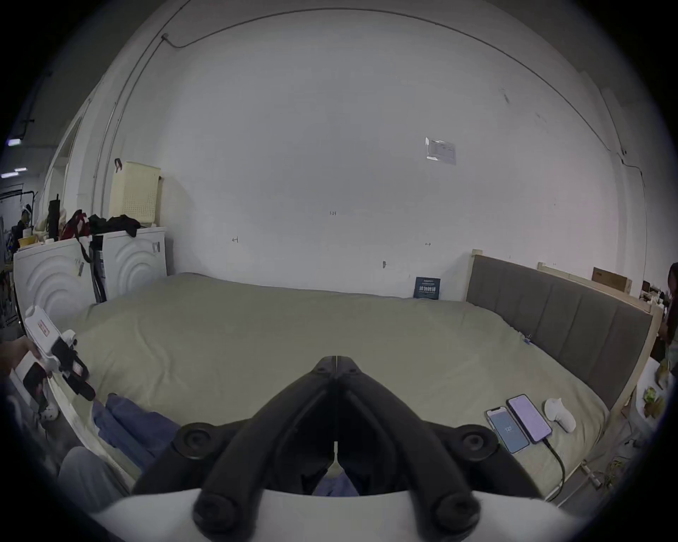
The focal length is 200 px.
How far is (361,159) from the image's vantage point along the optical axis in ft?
3.593

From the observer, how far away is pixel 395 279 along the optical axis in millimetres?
1228

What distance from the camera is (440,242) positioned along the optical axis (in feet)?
3.845

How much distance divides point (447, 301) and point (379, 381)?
912 millimetres

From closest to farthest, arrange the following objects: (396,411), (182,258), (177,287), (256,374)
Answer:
(396,411) < (256,374) < (177,287) < (182,258)

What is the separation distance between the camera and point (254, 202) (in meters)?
1.163

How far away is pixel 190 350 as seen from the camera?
0.448 meters

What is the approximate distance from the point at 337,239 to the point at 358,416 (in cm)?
115.2

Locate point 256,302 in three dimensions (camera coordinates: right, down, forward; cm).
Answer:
(-38.7, 14.6, 88.9)

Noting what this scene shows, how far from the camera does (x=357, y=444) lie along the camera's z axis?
0.226 feet

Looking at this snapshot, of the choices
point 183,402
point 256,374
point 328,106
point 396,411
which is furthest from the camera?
point 328,106

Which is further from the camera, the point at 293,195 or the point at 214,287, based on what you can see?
the point at 293,195

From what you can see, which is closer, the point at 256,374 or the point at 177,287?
the point at 256,374

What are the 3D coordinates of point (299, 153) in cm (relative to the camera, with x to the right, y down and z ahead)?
(-24.3, -73.5, 109.7)

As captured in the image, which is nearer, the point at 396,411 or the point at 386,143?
the point at 396,411

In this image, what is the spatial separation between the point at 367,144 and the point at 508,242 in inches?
48.50

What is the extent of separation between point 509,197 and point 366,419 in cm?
173.1

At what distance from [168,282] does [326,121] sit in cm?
141.3

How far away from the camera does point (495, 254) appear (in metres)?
1.166

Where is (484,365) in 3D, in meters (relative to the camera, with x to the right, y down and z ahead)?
(0.457, 0.296, 0.478)

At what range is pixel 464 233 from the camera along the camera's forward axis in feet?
3.783

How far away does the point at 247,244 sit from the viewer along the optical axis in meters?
1.215

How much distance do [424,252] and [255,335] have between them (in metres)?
1.057
